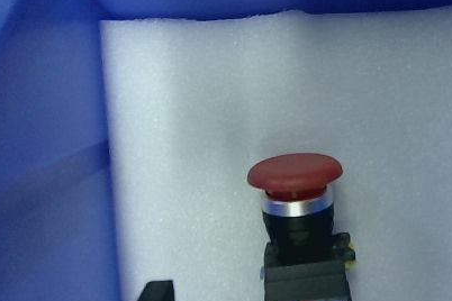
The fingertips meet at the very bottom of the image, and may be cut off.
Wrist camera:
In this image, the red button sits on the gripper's left.
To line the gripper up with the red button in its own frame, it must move 1in up.
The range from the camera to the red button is 8in.
